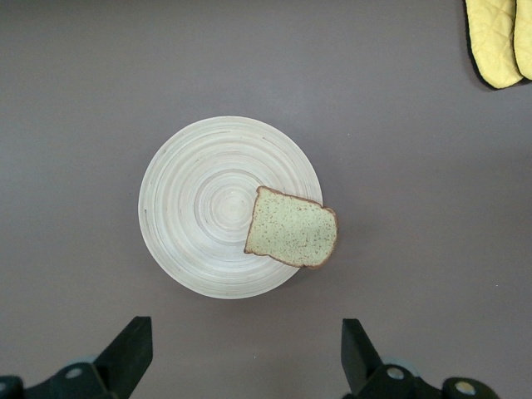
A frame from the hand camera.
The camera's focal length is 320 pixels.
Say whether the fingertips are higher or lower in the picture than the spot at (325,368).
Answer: Higher.
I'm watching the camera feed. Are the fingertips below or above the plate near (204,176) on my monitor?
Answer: Below.
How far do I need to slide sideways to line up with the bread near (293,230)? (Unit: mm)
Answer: 48 mm right.
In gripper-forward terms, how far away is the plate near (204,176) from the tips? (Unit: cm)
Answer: ~38.2 cm.
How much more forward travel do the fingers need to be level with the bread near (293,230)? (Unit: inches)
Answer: ~13.7 in.
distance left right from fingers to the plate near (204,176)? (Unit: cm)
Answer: 9.8 cm left.
